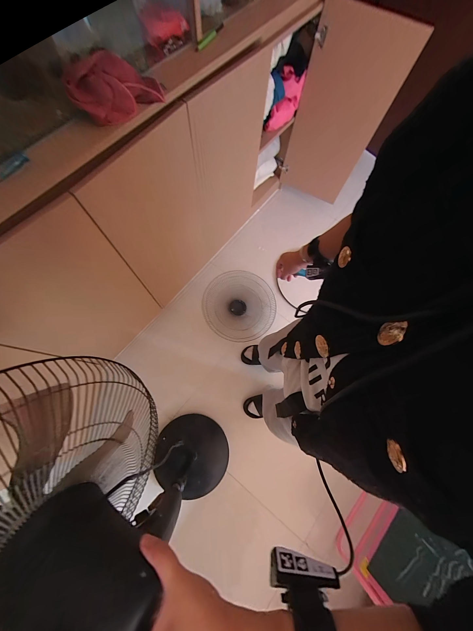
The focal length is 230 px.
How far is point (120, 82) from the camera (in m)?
0.500
